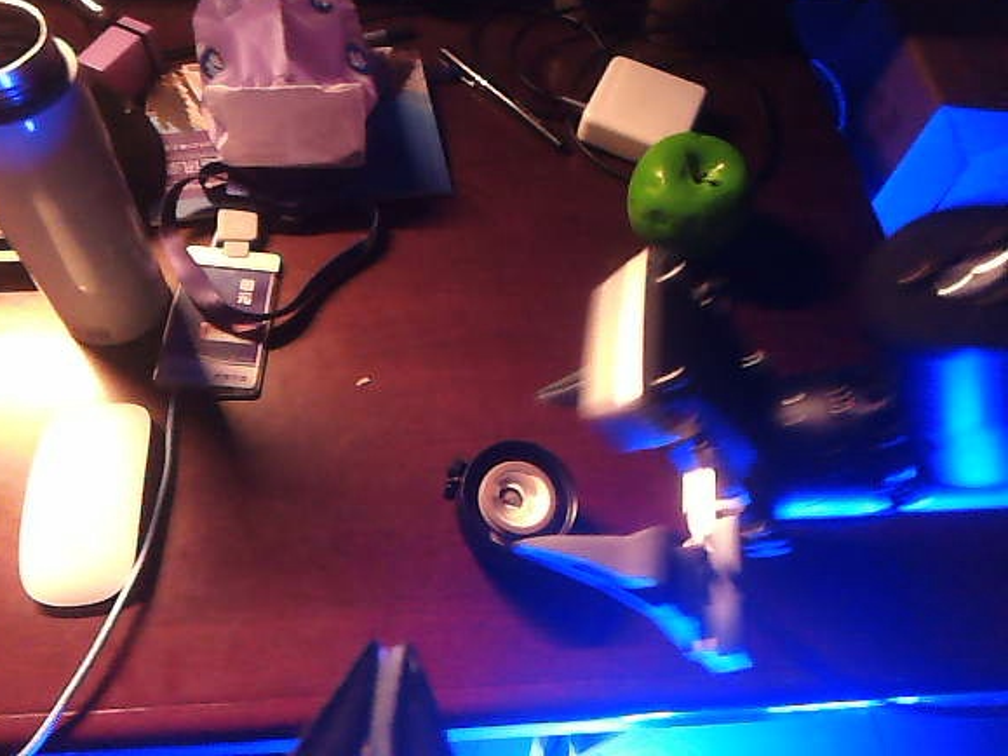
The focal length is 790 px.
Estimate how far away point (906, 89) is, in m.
0.659
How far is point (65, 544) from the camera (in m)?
0.409
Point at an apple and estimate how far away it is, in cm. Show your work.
Location: (688, 185)
Endpoints: (632, 173), (746, 211)
Size in the image = sqrt((746 - 632)^2 + (211 - 173)^2) = 120 px
Actual size: about 7.6 cm
Distance from the camera = focal length * actual size / size in the image = 790 * 7.6 / 120 = 50.0 cm
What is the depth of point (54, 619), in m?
0.401
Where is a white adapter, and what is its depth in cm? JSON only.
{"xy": [643, 103], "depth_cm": 59.4}
